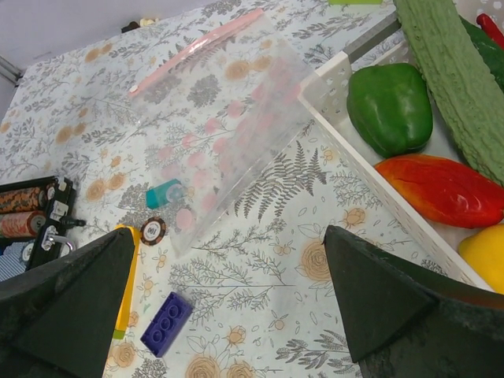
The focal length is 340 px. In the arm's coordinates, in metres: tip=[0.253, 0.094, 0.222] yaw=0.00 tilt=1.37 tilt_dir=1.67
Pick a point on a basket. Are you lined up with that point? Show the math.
Basket: pixel (439, 238)
Where the gripper would land if it went straight down: (327, 306)
Gap right in the picture ≈ 0.097 m
Gap up in the picture ≈ 0.027 m
Picture right, in the arm's axes = (cos(yaw), sin(yaw)) = (cos(0.00), sin(0.00)) = (1.000, 0.000)
Picture up, in the arm's axes = (-sin(yaw), cos(yaw)) = (0.000, 1.000)
Move = gap right × picture right + gap up × picture up = 0.097 × (1.000, 0.000) + 0.027 × (0.000, 1.000) = (0.097, 0.027) m
New position = tip + move = (0.253, 0.094) + (0.097, 0.027) = (0.350, 0.121) m
Distance to move = √(0.097² + 0.027²) = 0.101 m
Lined up (within 0.02 m)? 0.101 ≥ 0.02, so no
